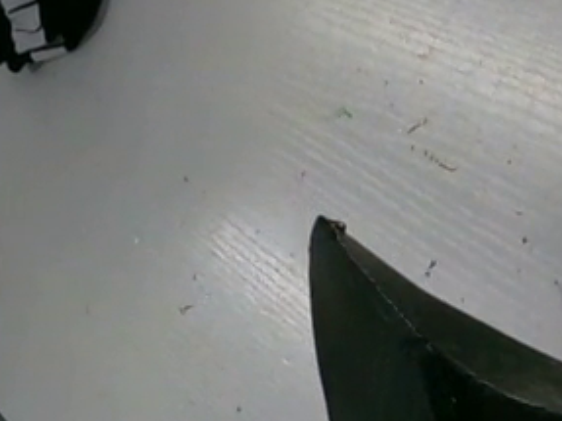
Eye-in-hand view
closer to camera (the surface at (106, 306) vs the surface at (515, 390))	the surface at (515, 390)
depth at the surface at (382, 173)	11.8 in
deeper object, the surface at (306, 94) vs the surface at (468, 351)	the surface at (306, 94)
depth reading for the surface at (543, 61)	10.8 in
